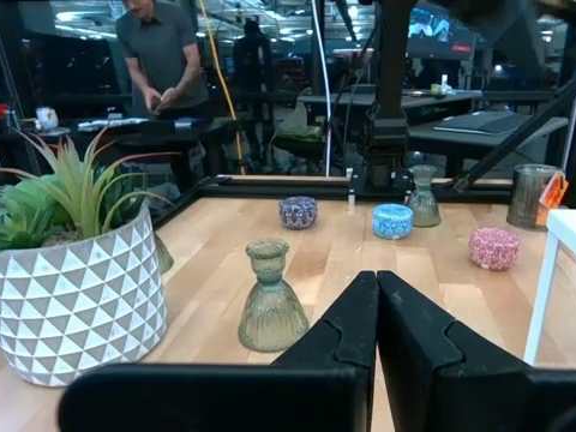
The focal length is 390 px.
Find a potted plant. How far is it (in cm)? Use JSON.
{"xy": [60, 256], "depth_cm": 28.2}
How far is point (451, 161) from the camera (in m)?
1.137
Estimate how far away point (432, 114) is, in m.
1.409
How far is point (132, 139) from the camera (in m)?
2.108
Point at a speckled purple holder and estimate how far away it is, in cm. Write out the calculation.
Pixel: (298, 205)
Edges: (280, 213), (316, 213)
Size in pixels = 316 - 280 = 36 px
True size ≈ 5.8 cm
Distance from the camera = focal length × true size / size in pixels = 390 × 5.8 / 36 = 62.8 cm
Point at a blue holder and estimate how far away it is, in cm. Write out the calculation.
Pixel: (390, 221)
Edges: (372, 222), (412, 222)
Size in pixels = 412 - 372 = 40 px
True size ≈ 6.0 cm
Distance from the camera = focal length × true size / size in pixels = 390 × 6.0 / 40 = 58.5 cm
